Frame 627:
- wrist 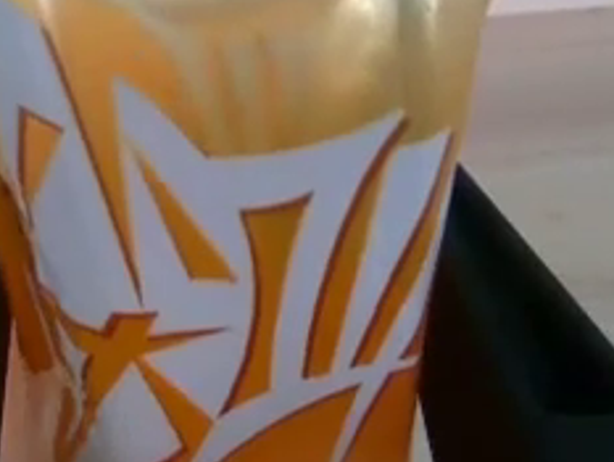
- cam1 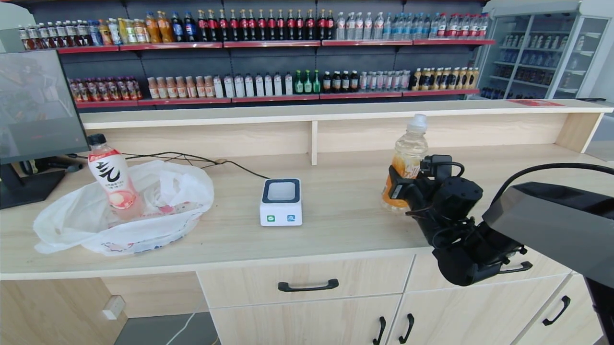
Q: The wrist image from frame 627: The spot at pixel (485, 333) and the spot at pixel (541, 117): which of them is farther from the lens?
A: the spot at pixel (541, 117)
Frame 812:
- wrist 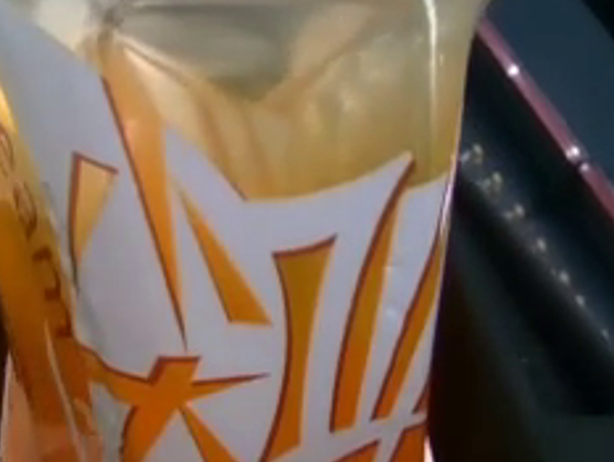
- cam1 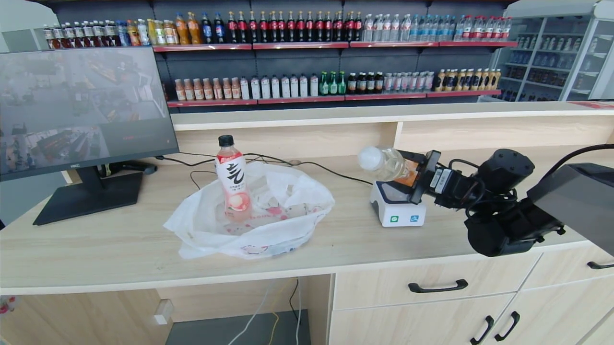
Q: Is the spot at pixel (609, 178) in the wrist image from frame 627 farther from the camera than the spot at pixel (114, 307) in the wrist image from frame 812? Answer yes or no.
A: yes
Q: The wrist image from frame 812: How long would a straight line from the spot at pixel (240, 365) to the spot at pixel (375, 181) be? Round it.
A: 2 cm
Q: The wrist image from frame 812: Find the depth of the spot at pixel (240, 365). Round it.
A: 8 cm
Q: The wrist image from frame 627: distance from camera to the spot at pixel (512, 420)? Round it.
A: 9 cm
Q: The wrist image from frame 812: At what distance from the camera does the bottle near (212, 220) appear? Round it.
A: 8 cm
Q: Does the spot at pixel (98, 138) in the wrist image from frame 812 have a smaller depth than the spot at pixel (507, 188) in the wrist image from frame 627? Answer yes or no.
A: yes
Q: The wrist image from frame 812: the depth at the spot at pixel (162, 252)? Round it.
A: 8 cm
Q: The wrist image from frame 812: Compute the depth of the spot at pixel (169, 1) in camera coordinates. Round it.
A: 7 cm
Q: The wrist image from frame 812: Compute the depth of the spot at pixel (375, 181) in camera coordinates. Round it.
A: 8 cm
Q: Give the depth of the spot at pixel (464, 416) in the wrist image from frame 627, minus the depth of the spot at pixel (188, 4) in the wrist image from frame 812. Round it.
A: 2 cm
